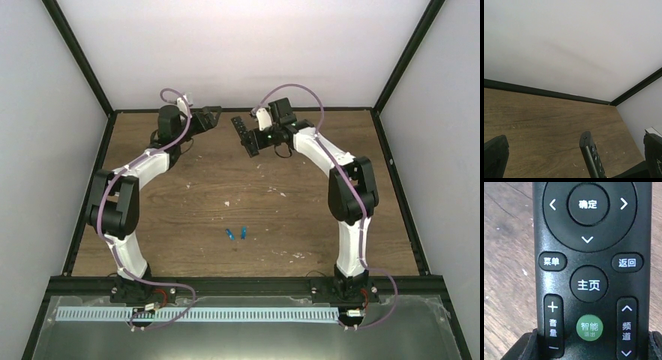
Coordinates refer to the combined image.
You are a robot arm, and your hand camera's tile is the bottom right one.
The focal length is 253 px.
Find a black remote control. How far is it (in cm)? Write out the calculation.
Location: (588, 231)
Edge pixels: (535, 256), (650, 256)
Size in the image = 650 - 535 = 115 px
Physical size ≈ 3.7 cm
Distance from the camera = focal length × physical size / size in the image = 253 × 3.7 / 115 = 8.1 cm
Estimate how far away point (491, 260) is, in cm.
31.8
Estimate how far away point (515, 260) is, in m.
0.30
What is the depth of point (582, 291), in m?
0.08
